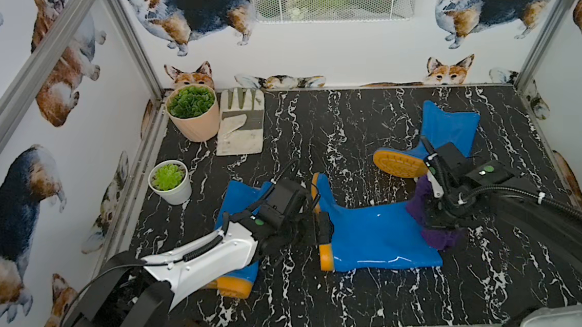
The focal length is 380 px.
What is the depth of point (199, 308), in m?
0.82
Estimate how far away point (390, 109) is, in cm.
118.8
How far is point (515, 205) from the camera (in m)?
0.55
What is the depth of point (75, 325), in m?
0.44
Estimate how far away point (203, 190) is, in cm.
100.8
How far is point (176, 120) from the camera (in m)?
1.03
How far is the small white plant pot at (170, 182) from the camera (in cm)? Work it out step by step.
Opposite edges: (148, 182), (191, 182)
Physical size ~ 9.9 cm
Size in pixels = 191 - 148 = 43 px
Depth = focal length * physical size / size in pixels = 380 * 9.9 / 43 = 87.5 cm
